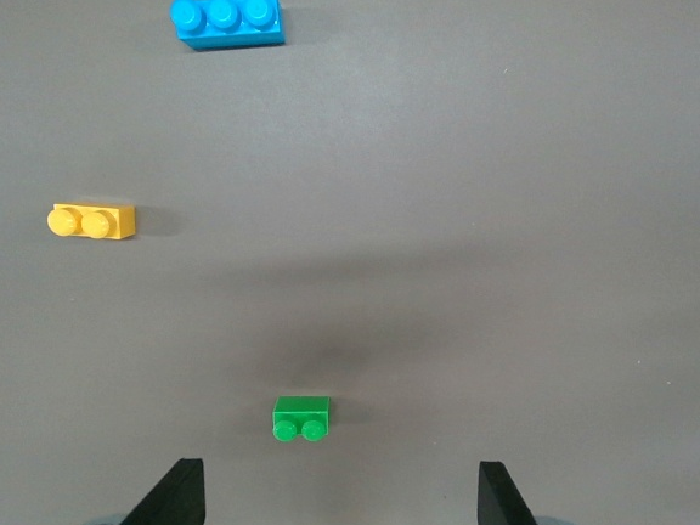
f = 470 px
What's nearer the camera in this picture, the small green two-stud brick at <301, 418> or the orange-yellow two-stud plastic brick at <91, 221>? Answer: I'd say the orange-yellow two-stud plastic brick.
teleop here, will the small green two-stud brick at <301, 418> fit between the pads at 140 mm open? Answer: Yep
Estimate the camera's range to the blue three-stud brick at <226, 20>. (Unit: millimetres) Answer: Estimated at 414 mm.
